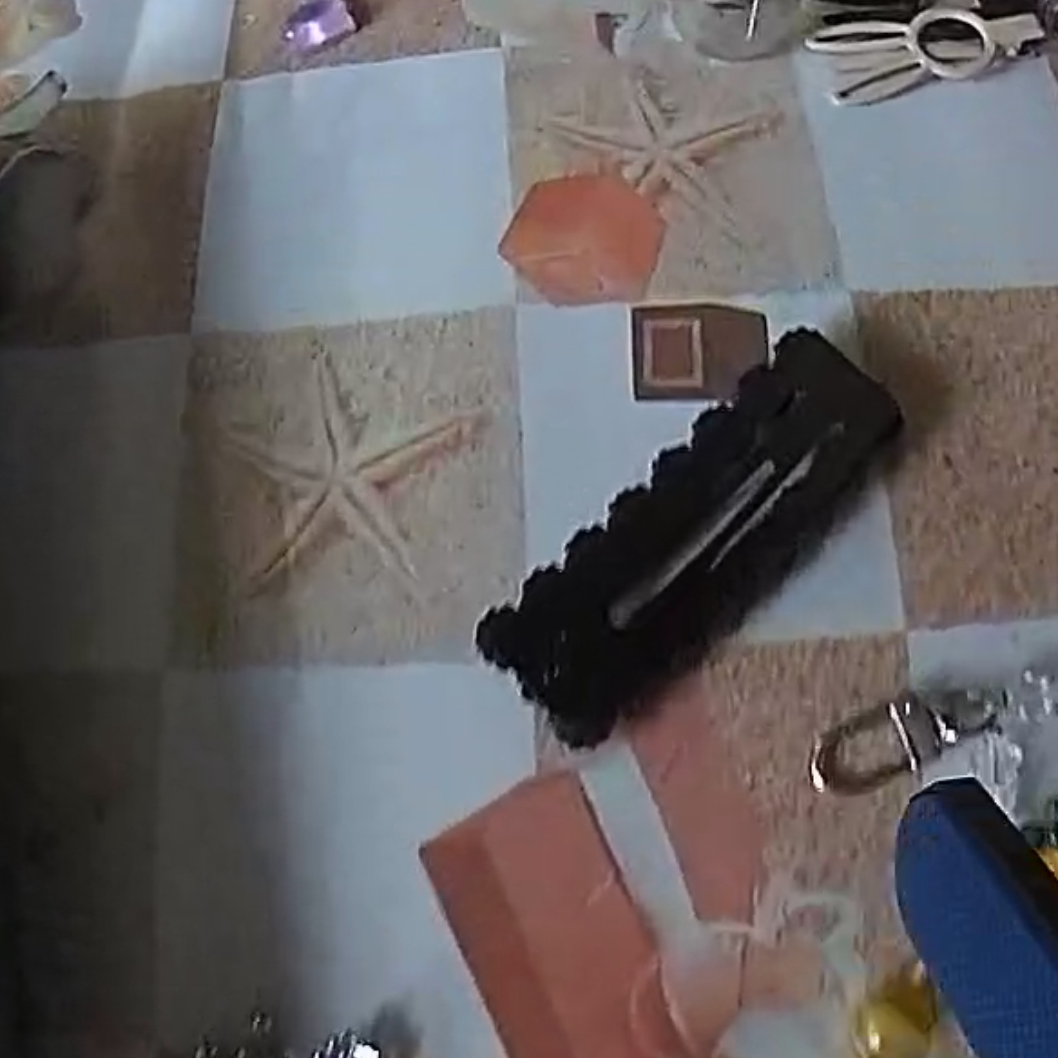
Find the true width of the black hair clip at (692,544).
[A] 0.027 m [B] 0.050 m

A

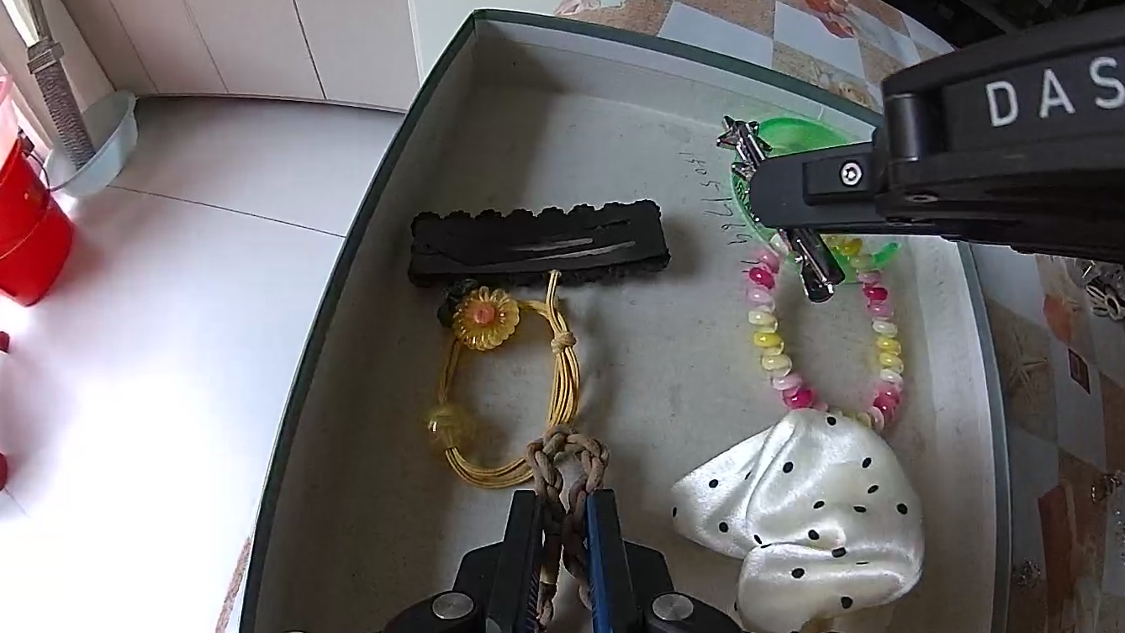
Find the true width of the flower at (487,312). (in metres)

0.019 m

